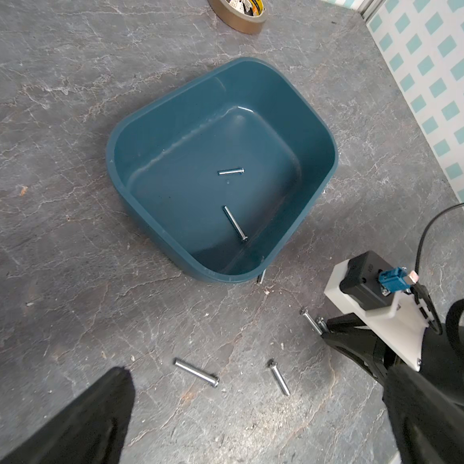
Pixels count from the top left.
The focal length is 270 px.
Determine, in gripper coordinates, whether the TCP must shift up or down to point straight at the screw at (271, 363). Down
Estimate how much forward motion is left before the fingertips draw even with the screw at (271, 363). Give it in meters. 0.123 m
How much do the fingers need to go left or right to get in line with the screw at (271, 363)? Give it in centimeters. Right 1.7 cm
